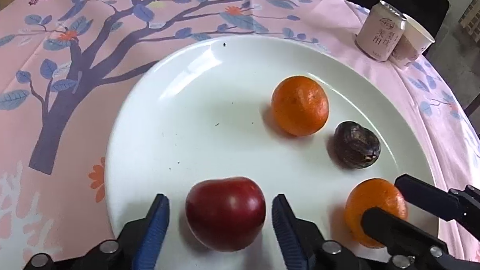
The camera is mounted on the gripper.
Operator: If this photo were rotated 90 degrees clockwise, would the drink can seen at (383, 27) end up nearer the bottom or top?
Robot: Bottom.
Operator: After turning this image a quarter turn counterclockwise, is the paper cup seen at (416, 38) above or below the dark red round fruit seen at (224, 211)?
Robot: Above.
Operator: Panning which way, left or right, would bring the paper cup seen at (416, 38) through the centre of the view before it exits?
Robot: Right.
